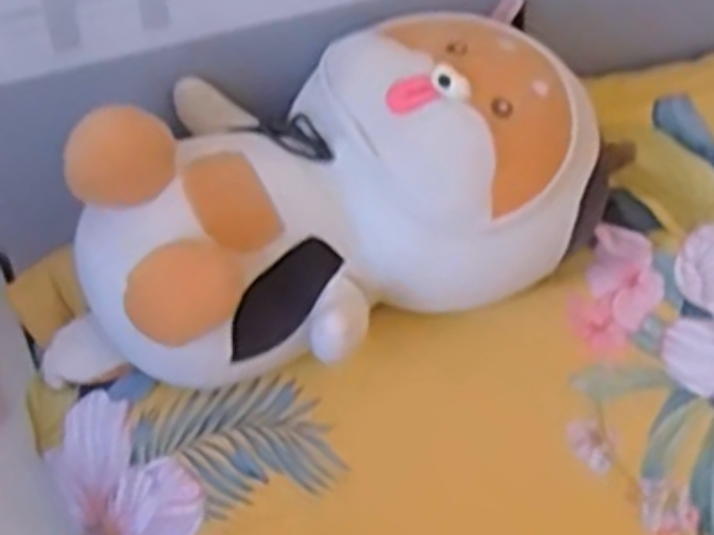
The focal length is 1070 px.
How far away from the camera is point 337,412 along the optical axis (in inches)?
35.01

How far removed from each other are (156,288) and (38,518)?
1.479ft

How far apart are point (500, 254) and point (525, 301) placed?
116 millimetres

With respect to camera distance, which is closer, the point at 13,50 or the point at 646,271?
the point at 13,50

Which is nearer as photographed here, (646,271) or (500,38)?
(500,38)

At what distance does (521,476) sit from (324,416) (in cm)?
17.3

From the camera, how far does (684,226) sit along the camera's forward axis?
972 mm

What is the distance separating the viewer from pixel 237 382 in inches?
34.84

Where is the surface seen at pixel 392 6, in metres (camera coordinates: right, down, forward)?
(0.033, -0.242, 0.996)

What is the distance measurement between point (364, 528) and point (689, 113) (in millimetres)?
509

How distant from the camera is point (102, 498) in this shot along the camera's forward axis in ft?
2.799

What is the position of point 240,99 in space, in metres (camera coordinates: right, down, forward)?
(-0.109, -0.157, 1.002)

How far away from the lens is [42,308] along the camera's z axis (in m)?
1.005

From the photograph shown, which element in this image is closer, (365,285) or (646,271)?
(365,285)

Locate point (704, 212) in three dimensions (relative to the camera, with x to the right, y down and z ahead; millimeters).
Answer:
(314, -50, 977)

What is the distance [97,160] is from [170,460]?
247 mm

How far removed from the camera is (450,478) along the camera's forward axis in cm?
88.8

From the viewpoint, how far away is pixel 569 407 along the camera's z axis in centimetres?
92.0

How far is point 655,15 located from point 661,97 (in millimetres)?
93

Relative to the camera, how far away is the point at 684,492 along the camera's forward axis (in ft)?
2.979

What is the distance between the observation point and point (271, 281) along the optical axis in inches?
32.01
